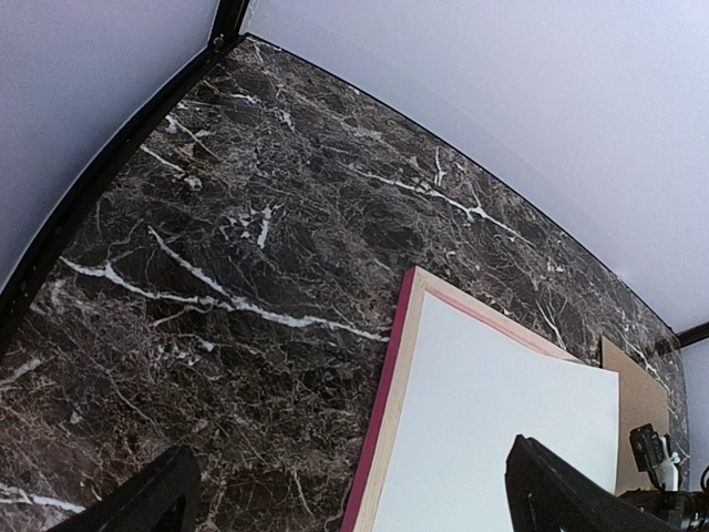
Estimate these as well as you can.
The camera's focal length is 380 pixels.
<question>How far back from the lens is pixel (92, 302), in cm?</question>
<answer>About 22 cm.</answer>
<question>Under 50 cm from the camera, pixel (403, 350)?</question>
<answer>Yes.</answer>
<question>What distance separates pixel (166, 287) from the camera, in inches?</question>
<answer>About 10 in.</answer>
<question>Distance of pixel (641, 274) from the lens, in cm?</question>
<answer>About 59 cm.</answer>
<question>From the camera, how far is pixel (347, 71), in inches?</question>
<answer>About 18 in.</answer>
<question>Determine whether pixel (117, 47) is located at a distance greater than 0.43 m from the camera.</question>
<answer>No.</answer>
